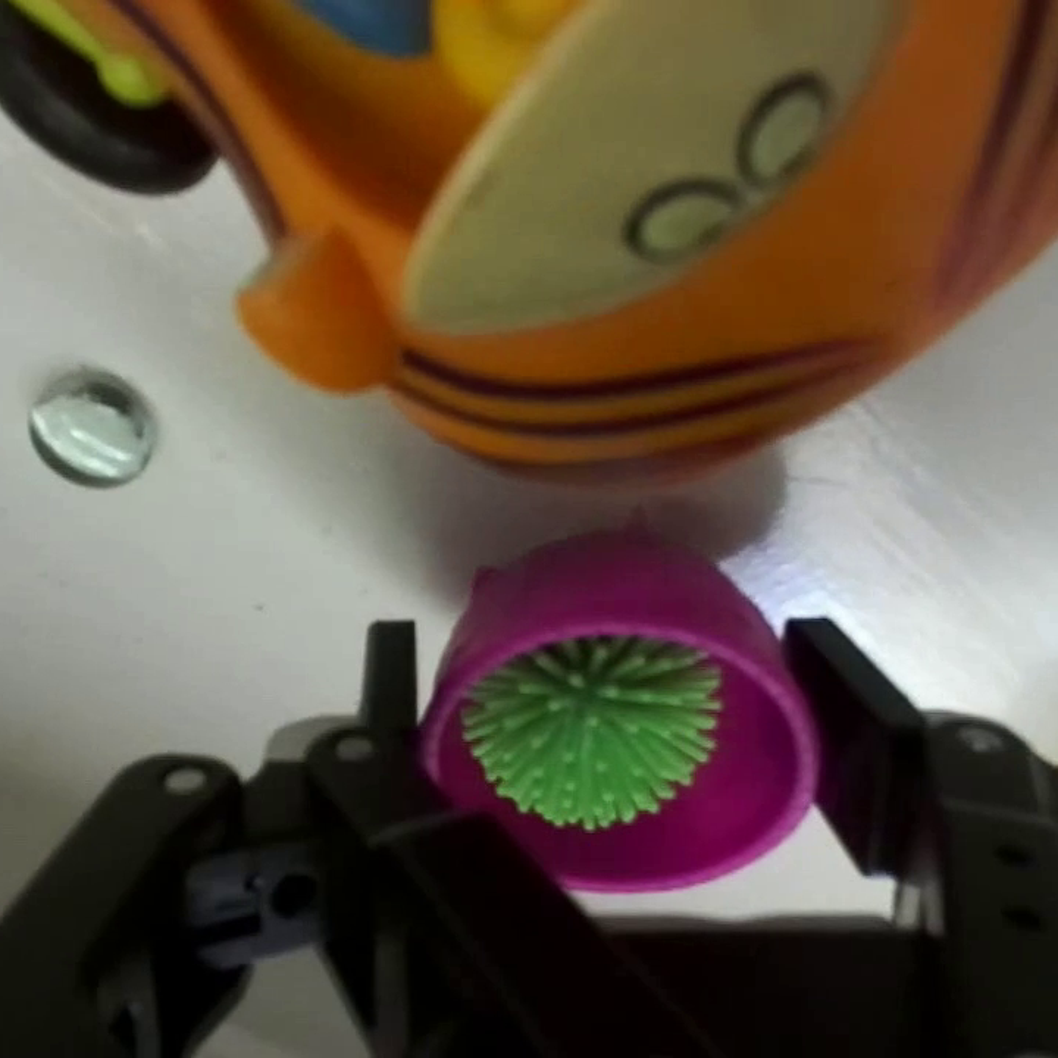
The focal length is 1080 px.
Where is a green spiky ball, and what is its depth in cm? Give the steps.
Location: (588, 717)
Edges: (463, 733), (710, 733)
Size in the image = 710 - 463 = 247 px
True size ~ 3.6 cm
Distance = focal length * true size / size in the image = 1080 * 3.6 / 247 = 15.7 cm
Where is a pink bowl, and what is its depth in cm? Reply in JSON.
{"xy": [609, 582], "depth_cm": 15.0}
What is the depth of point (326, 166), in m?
0.09
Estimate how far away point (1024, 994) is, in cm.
7.7
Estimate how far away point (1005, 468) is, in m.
0.16
